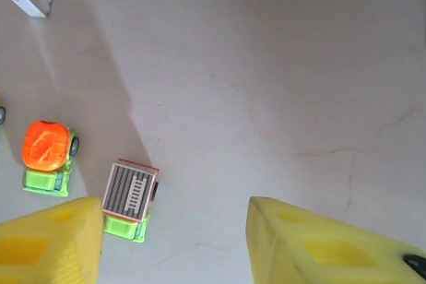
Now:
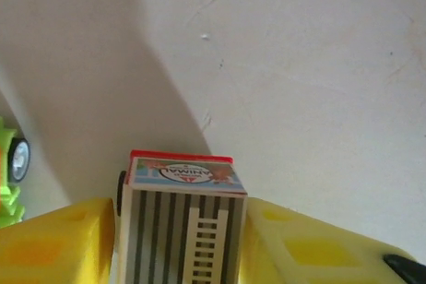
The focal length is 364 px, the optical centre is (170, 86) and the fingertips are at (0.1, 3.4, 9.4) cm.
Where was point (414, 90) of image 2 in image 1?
[251, 136]
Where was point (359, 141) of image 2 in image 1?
[225, 156]
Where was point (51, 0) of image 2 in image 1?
[96, 81]
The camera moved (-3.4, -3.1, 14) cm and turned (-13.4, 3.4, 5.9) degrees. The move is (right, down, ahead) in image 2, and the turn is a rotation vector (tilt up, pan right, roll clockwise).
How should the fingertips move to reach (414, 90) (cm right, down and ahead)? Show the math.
Same point in image 1: (251, 136)
Lens distortion: small
With the camera's turn undone = (251, 136) rotated by (13.4, -3.4, -5.9) degrees = (229, 43)
Shift in x = 229 - 414 = -185 px
Pixels from centre = 229 - 170 = 59 px
Depth = (focal length * move right - pixels from centre * move ahead) / shift = (364 * (-3.4) - 59 * 14) / (-185) = (-1237.6 - 826) / (-185) = -2063.6 / (-185) = 11.2 cm
Right of the camera = (x - centre x) * depth / focal length = (414 - 170) * 11.2 / 364 = 7.5 cm
Down from the camera = (y - centre y) * depth / focal length = (90 - 86) * 11.2 / 364 = 0.1 cm
Offset = (right, down, depth) - fingertips = (7.5, 0.1, 11.2) - (0.1, 3.4, 9.4) = (7.4, -3.3, 1.8) cm
Between the fingers? no
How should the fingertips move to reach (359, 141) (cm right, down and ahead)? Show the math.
Same point in image 1: (225, 156)
Lens distortion: small
With the camera's turn undone = (225, 156) rotated by (13.4, -3.4, -5.9) degrees = (205, 65)
Shift in x = 205 - 359 = -154 px
Pixels from centre = 205 - 170 = 35 px
Depth = (focal length * move right - pixels from centre * move ahead) / shift = (364 * (-3.4) - 35 * 14) / (-154) = (-1237.6 - 490) / (-154) = -1727.6 / (-154) = 11.2 cm
Right of the camera = (x - centre x) * depth / focal length = (359 - 170) * 11.2 / 364 = 5.8 cm
Down from the camera = (y - centre y) * depth / focal length = (141 - 86) * 11.2 / 364 = 1.7 cm
Offset = (right, down, depth) - fingertips = (5.8, 1.7, 11.2) - (0.1, 3.4, 9.4) = (5.7, -1.7, 1.8) cm
Between the fingers? no
